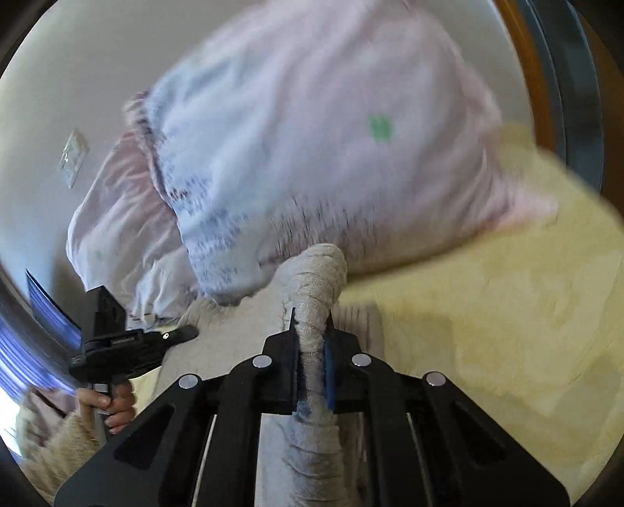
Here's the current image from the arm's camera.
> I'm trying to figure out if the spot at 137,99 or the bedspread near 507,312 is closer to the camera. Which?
The bedspread near 507,312.
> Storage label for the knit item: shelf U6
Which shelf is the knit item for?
The knit item goes on shelf U6.
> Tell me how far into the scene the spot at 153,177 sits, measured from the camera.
30.6 centimetres.
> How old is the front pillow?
I can't tell the pillow's age from a photo.
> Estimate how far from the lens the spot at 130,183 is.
30.2 centimetres.
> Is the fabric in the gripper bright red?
No, the fabric in the gripper is beige.
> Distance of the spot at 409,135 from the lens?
16.6 centimetres.
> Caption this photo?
A black gripper holds a folded beige knit fabric over a bed with a yellow cover and pale pillows.
